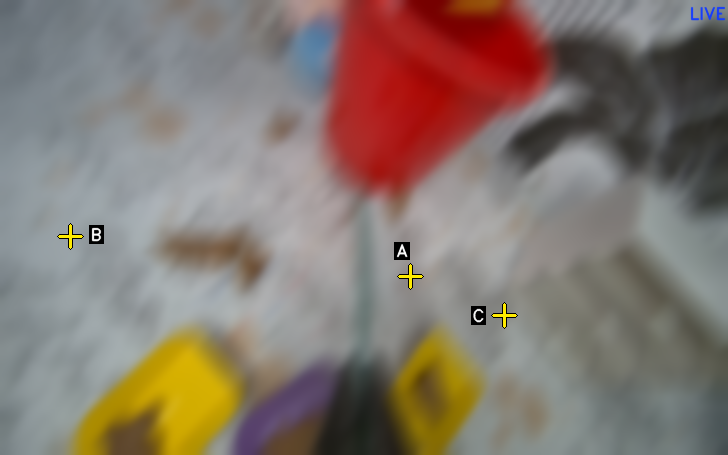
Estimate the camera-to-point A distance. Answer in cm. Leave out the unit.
30.2
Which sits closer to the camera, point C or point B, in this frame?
point B
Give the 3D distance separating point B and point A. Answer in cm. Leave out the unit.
31.0
